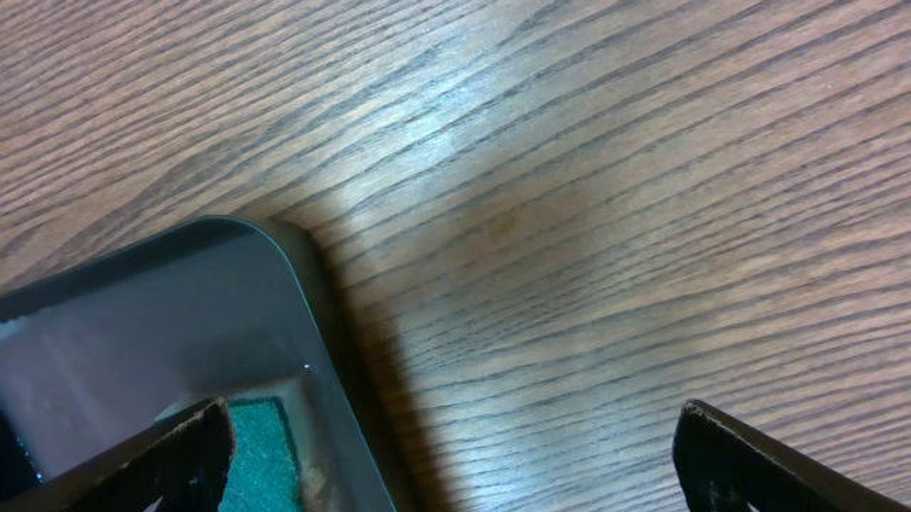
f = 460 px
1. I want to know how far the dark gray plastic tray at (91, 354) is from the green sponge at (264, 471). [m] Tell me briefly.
Close to 0.093 m.
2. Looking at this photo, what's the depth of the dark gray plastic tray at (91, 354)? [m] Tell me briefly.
Around 0.203 m.
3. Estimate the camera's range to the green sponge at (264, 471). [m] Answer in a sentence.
I'd say 0.204 m.
